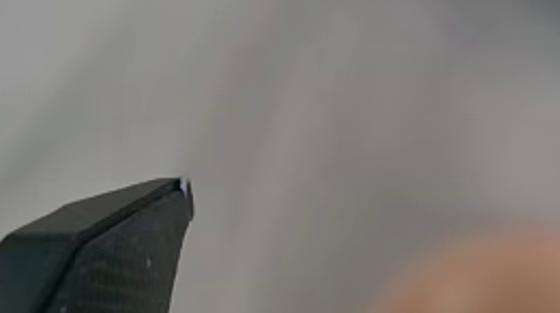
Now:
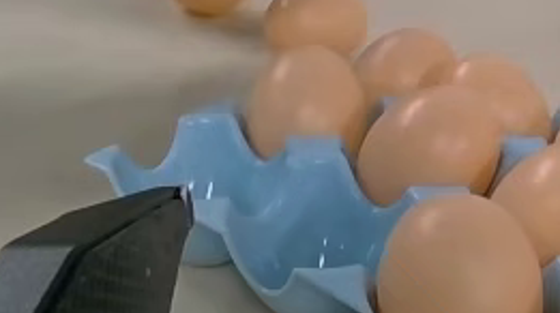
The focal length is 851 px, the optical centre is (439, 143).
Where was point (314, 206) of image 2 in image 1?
out of view
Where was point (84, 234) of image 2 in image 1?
on the gripper
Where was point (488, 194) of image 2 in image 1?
out of view
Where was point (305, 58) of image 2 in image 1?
out of view
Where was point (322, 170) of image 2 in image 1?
out of view
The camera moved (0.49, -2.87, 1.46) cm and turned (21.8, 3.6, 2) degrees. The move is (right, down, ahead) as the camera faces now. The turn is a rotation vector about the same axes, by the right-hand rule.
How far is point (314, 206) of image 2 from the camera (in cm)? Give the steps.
Same point in image 1: out of view, so can't triangulate
Depth ≈ 24.7 cm
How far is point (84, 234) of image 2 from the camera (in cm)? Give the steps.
Same point in image 1: it moves with the camera, so can't triangulate
Depth ≈ 7.9 cm
